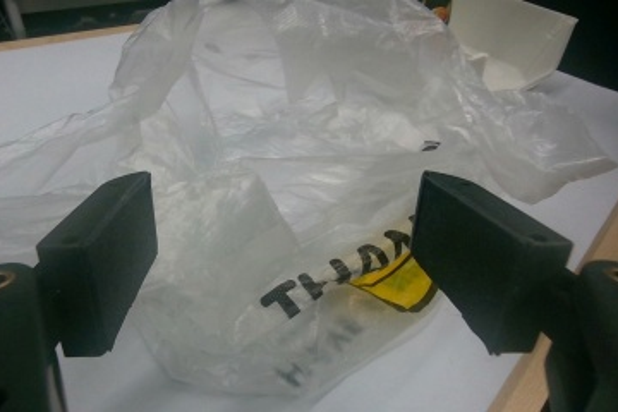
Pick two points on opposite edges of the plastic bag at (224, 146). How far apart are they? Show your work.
Actual size ≈ 20.5 cm
Endpoints: (143, 26), (367, 357)
Apparent size = √((367 − 143)² + (357 − 26)²) = 400 px
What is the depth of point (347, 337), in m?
0.21
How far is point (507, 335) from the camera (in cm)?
7.8
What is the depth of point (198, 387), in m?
0.18
